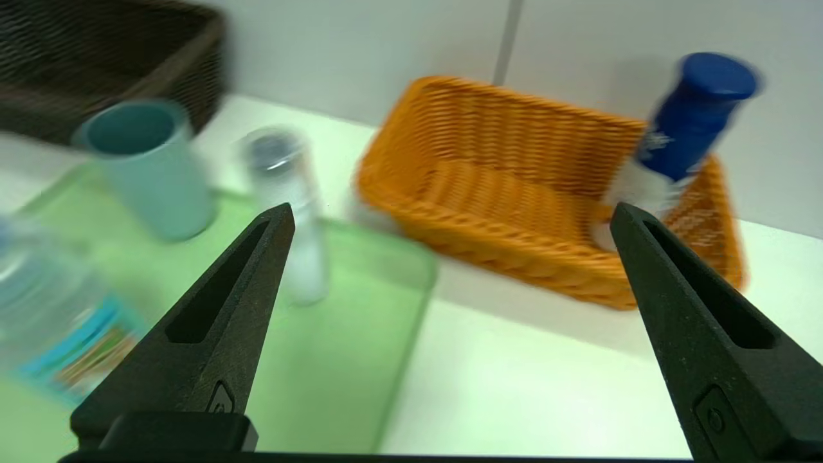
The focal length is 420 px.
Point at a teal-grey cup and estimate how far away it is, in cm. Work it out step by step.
Location: (135, 136)
Edge pixels: (119, 196), (191, 136)
Size in the image = sqrt((191 - 119)^2 + (196 - 136)^2) = 94 px
Physical size ≈ 7.0 cm
Depth = focal length * physical size / size in the image = 420 * 7.0 / 94 = 31.3 cm
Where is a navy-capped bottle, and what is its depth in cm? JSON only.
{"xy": [718, 81], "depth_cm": 25.5}
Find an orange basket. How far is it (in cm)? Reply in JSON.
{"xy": [492, 161], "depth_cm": 45.5}
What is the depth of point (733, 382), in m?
0.07
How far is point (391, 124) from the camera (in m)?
0.37
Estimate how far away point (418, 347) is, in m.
0.33
